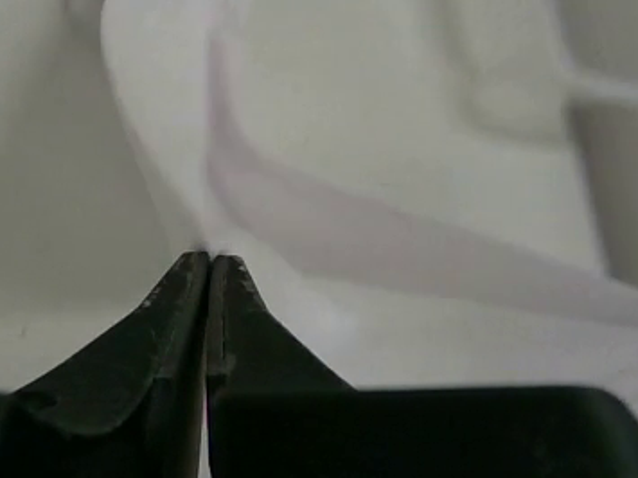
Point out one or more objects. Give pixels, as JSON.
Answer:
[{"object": "clothes", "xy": [425, 256]}]

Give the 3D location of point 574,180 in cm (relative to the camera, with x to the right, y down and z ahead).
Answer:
(28.3, -6.7, 82.1)

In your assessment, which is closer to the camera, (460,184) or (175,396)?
(175,396)

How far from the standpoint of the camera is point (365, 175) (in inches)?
23.42

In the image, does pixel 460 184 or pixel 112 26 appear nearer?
pixel 112 26

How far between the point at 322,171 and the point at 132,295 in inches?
7.84

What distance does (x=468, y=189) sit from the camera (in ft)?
2.244

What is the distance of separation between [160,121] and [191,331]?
0.383m

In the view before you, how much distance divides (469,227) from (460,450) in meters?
0.652

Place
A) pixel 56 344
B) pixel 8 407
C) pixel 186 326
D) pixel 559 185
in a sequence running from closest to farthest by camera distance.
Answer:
pixel 8 407, pixel 186 326, pixel 56 344, pixel 559 185

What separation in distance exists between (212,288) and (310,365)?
0.039 meters

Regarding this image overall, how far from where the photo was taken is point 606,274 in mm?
817

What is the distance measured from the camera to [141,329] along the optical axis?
0.099 m

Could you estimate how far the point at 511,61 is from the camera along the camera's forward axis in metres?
0.678

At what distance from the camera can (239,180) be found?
49.3cm

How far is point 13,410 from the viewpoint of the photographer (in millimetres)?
33

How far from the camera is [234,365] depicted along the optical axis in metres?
0.087

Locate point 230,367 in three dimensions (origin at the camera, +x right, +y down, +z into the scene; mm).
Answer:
(-11, 16, 86)
